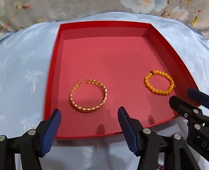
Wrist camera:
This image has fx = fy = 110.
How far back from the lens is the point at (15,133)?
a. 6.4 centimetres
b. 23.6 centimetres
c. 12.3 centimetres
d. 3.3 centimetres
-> c
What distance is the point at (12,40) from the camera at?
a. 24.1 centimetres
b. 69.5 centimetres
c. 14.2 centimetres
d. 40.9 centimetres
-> a
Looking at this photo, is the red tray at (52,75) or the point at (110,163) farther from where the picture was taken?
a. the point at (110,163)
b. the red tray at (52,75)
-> b
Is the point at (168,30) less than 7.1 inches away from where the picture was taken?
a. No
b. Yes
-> a
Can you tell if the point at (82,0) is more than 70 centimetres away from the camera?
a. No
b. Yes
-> a
